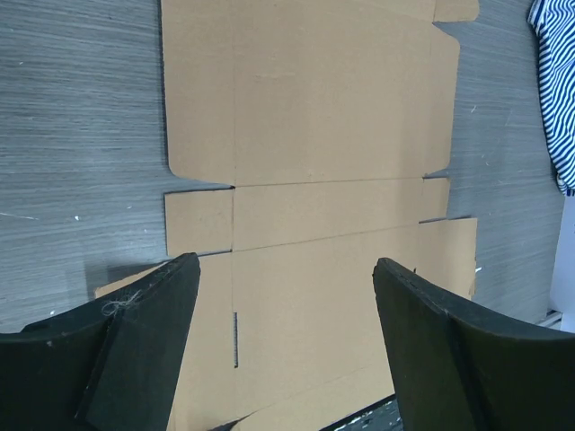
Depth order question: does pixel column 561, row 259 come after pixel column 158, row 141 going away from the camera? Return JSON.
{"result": true}

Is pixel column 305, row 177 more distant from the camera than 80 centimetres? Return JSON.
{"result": false}

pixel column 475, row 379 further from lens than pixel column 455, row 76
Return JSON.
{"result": false}

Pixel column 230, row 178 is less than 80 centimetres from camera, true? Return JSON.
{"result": true}

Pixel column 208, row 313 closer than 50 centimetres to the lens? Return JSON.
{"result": true}

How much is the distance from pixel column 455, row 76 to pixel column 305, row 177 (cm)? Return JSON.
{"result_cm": 25.9}

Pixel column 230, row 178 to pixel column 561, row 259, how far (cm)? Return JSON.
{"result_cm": 74.4}

